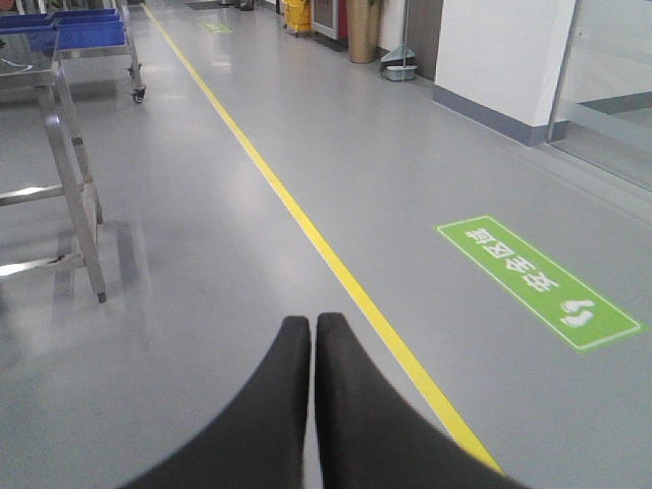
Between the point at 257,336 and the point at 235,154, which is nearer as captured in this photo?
the point at 257,336

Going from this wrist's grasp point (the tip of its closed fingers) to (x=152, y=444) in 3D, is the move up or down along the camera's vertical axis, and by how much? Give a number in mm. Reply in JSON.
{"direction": "down", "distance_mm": 497}

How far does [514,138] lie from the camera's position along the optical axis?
112.80 inches

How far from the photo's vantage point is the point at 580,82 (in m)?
2.583

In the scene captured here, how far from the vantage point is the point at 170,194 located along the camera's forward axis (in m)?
2.335

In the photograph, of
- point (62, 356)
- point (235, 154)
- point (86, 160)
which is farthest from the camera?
point (235, 154)

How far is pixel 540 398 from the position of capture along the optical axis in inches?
51.23

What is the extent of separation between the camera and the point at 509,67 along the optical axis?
9.195 ft

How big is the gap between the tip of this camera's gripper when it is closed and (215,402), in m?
1.285

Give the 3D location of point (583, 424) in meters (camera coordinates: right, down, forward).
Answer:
(0.653, 0.492, 1.234)

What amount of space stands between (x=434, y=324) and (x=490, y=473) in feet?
5.088

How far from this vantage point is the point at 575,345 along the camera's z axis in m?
1.466

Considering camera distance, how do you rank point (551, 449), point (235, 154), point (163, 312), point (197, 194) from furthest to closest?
point (235, 154) → point (197, 194) → point (163, 312) → point (551, 449)

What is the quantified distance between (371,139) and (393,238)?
108.4cm

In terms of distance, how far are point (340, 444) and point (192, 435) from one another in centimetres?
128.1

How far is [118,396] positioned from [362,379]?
1414mm

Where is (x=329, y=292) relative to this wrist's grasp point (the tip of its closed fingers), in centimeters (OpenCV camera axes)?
(4.9, 20.6, 156.2)

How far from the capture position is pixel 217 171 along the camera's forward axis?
2.546 meters

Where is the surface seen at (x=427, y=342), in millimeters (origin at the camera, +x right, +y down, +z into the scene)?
(330, 353, 1478)

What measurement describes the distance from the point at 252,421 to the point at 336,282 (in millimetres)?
1672

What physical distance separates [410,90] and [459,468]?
154.38 inches

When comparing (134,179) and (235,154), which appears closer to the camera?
(134,179)

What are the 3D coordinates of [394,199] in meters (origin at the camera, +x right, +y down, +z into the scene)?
(0.361, -0.105, 2.267)

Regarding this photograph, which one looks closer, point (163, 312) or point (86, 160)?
point (163, 312)

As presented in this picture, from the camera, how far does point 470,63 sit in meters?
3.087

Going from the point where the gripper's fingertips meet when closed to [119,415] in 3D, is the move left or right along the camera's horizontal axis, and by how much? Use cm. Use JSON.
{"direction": "left", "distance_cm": 49.1}

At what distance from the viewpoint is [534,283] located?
1.725 meters
